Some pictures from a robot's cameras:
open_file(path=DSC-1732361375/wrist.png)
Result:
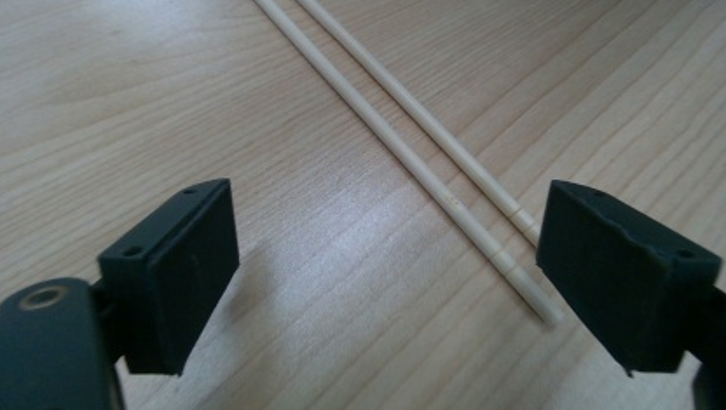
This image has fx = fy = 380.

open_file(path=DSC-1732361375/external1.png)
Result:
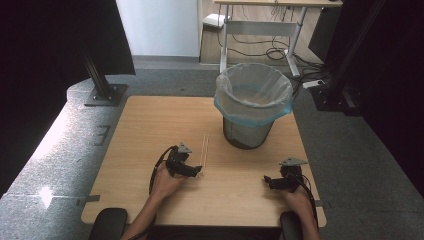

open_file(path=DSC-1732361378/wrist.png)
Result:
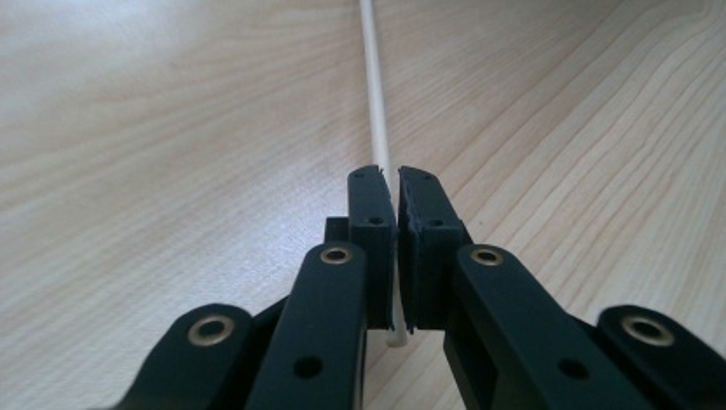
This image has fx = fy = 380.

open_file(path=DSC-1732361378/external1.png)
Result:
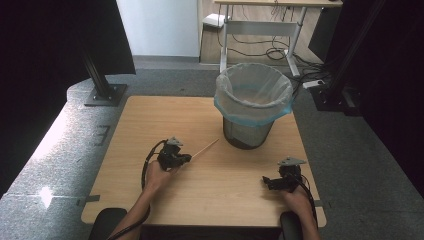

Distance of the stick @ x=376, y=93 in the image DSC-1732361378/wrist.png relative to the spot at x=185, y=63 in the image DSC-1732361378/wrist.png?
7.9 cm.

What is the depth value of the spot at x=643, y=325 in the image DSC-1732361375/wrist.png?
6.8 cm.

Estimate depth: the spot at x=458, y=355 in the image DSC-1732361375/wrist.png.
10.9 cm.

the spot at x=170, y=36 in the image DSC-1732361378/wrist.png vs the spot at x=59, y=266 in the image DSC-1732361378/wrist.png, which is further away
The spot at x=170, y=36 in the image DSC-1732361378/wrist.png.

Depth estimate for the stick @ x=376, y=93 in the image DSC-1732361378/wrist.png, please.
16.2 cm.

